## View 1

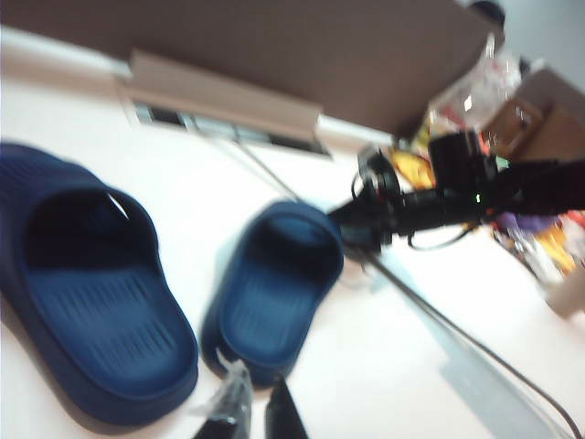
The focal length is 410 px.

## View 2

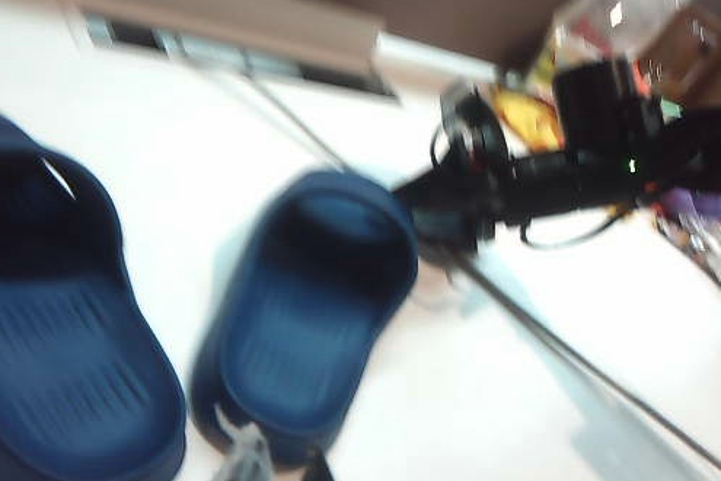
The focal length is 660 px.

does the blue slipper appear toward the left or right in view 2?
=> Left
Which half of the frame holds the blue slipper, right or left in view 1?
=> Left
